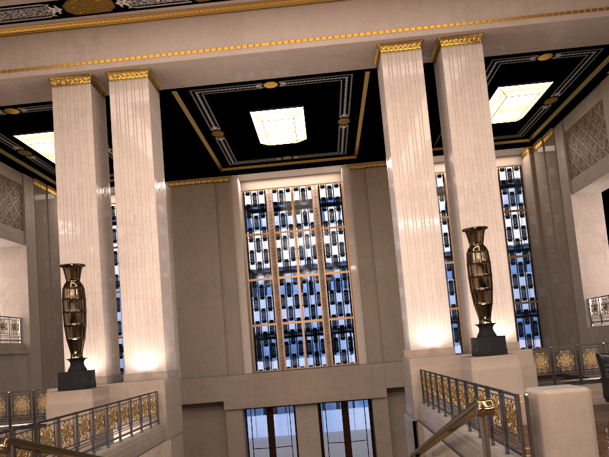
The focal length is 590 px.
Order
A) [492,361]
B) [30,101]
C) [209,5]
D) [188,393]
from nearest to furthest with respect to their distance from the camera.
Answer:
[492,361] < [209,5] < [30,101] < [188,393]

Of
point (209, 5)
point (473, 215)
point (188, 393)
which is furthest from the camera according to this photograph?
point (188, 393)

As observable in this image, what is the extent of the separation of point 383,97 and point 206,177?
7832 millimetres

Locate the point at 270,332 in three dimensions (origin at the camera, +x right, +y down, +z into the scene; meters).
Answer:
(-0.98, 3.01, 16.99)

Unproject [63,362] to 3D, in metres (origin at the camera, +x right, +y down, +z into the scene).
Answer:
(-6.72, 3.73, 16.21)

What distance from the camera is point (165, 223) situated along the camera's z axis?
1075cm

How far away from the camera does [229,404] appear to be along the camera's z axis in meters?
15.7

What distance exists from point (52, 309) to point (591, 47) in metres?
14.1

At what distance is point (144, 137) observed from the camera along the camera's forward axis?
10473 mm

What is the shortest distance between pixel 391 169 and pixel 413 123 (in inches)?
33.8

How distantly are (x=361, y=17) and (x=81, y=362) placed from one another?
7.24 m

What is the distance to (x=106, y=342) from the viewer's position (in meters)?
9.91

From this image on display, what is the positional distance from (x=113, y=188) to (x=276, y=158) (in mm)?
4924

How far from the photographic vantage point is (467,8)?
1050 centimetres

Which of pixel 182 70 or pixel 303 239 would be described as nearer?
pixel 182 70

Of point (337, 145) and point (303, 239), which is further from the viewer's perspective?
point (303, 239)

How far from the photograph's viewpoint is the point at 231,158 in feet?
53.3

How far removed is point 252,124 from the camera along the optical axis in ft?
46.3

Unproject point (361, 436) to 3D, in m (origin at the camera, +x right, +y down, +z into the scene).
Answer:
(1.56, 5.73, 15.86)

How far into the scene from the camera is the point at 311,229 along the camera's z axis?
17515mm

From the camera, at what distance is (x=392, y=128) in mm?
10319

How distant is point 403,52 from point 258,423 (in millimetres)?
10468

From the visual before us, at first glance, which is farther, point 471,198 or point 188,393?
point 188,393
